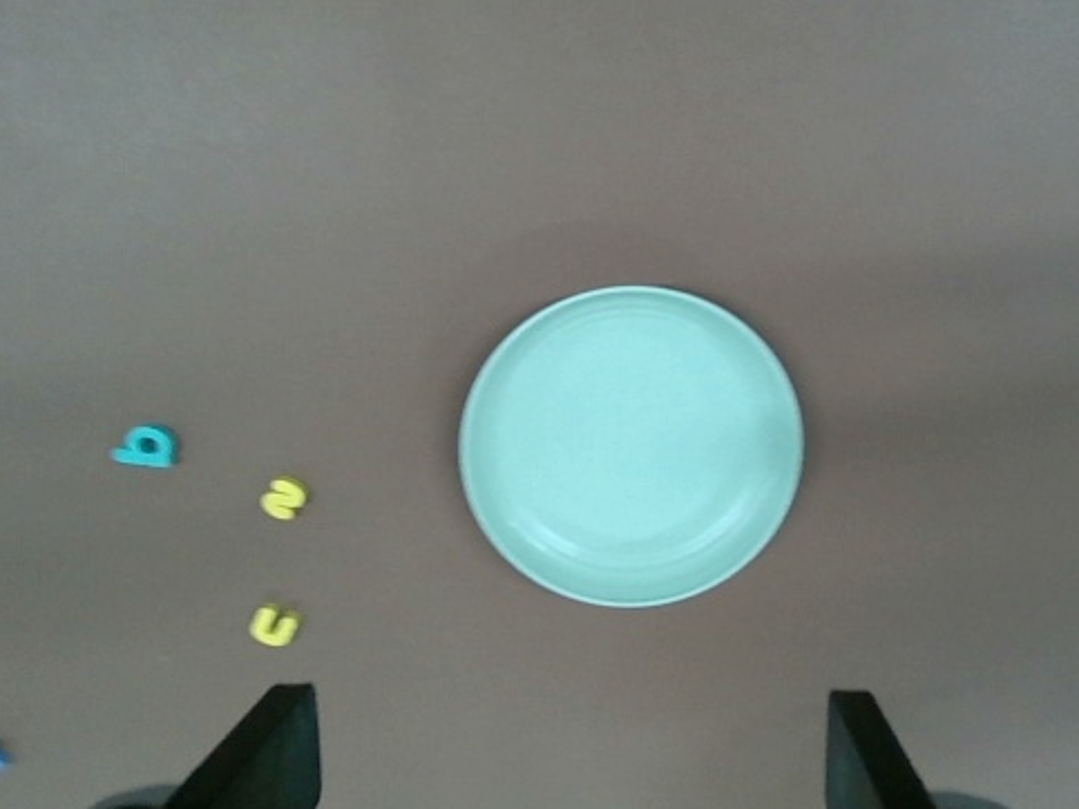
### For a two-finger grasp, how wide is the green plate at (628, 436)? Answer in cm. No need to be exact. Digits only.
20

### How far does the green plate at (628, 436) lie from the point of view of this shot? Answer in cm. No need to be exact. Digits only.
52

